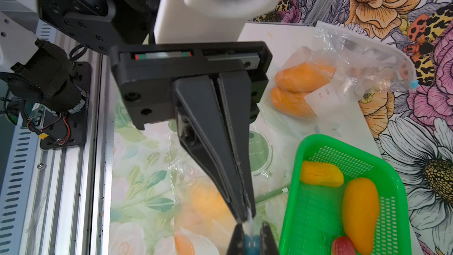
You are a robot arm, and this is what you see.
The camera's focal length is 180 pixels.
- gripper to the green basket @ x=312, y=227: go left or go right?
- Right for the green basket.
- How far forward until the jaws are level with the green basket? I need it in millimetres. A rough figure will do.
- The green basket: 221 millimeters.
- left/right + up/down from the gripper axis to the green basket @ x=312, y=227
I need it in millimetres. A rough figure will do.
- It's 137 millimeters to the right and 296 millimeters down.
